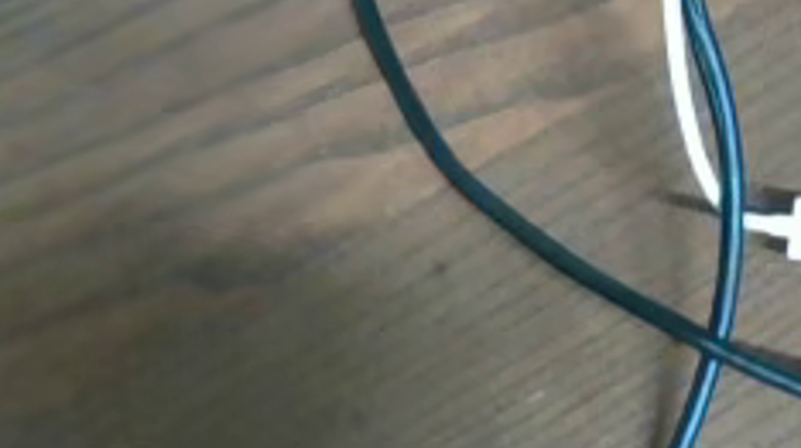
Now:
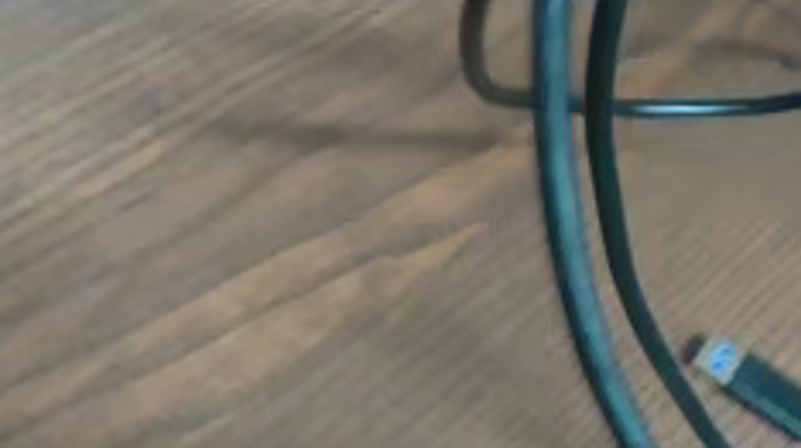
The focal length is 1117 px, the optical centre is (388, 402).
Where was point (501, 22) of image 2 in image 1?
out of view
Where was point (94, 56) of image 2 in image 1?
out of view
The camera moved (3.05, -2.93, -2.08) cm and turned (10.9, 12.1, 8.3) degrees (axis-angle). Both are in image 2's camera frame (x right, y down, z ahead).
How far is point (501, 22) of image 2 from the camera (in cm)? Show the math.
In image 1: out of view, so can't triangulate
Estimated depth ≈ 38.0 cm
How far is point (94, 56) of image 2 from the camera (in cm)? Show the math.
In image 1: out of view, so can't triangulate
Estimated depth ≈ 34.3 cm
